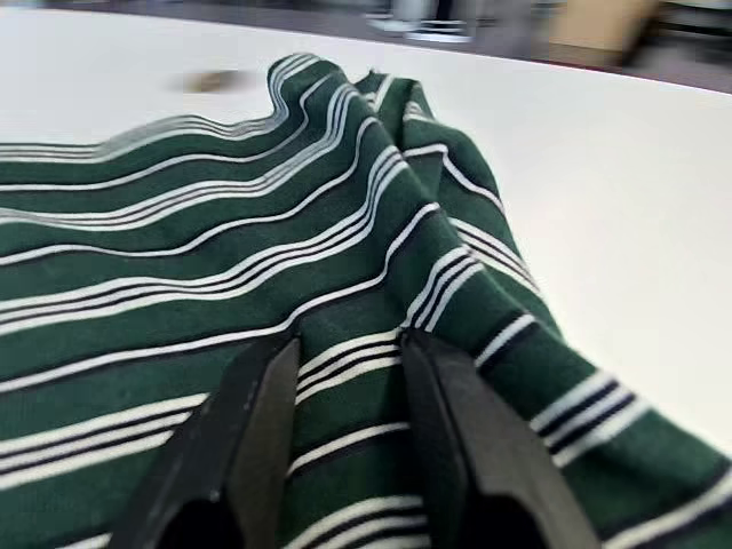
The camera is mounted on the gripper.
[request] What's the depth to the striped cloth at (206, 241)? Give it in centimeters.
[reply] 12.3 cm
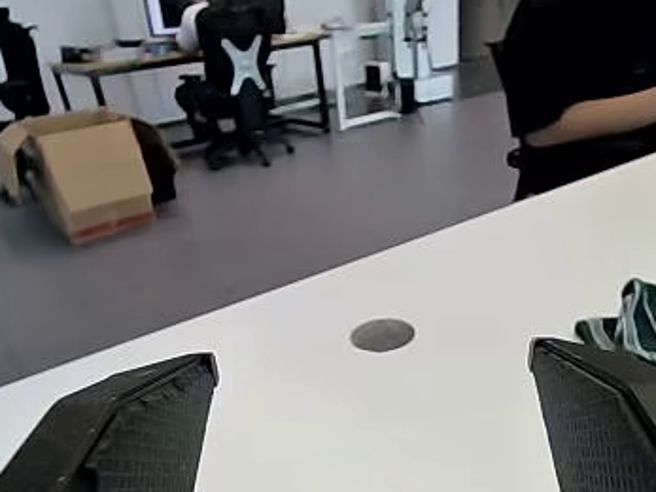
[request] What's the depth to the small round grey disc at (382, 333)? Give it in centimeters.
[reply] 47.0 cm
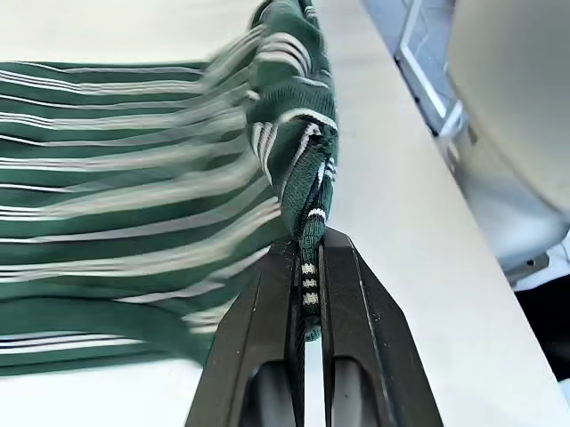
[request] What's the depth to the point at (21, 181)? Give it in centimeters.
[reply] 18.9 cm
